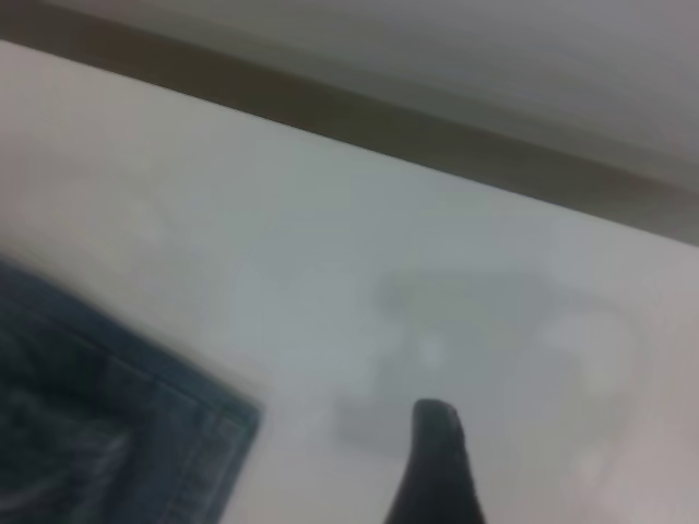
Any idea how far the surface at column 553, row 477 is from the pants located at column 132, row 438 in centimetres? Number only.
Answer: 25.5
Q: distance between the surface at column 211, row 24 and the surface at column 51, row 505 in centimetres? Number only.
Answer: 31.2
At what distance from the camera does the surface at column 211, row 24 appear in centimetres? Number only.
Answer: 44.3
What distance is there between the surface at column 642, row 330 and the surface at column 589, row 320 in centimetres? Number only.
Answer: 3.5
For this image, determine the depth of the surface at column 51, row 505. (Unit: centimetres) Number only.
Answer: 37.6
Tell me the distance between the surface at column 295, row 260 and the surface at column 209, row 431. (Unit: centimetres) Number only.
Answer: 11.8
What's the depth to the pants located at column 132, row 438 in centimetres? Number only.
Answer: 39.1
